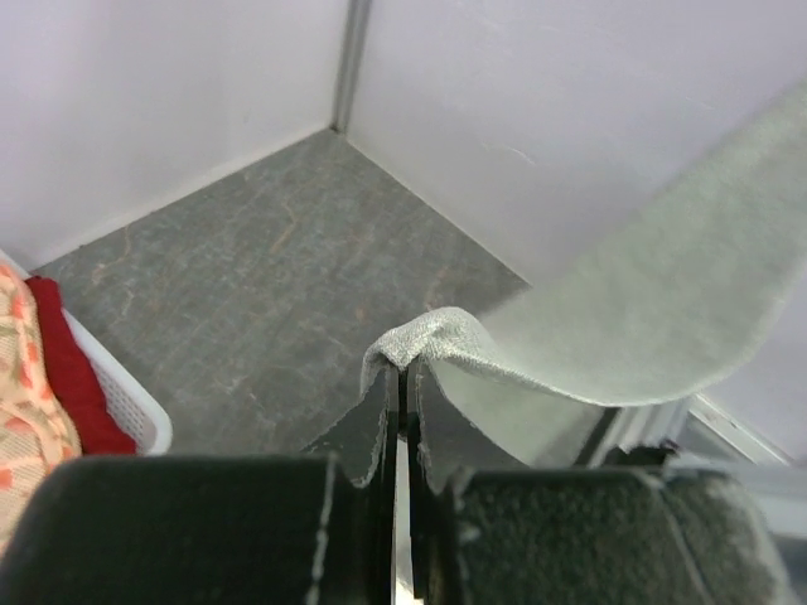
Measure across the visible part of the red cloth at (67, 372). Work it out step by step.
Physical size: about 4.3 cm
Edge pixels: (49, 381), (89, 362)
Size in pixels = sqrt((89 - 49)^2 + (381 - 362)^2) = 44 px
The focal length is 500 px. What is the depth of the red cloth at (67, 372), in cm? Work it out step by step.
Depth = focal length * physical size / size in pixels = 500 * 4.3 / 44 = 48.9 cm
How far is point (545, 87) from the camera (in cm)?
69.6
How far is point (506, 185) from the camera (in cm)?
82.9
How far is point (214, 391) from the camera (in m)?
0.616
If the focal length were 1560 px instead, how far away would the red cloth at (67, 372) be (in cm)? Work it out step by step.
Depth = focal length * physical size / size in pixels = 1560 * 4.3 / 44 = 152.5 cm
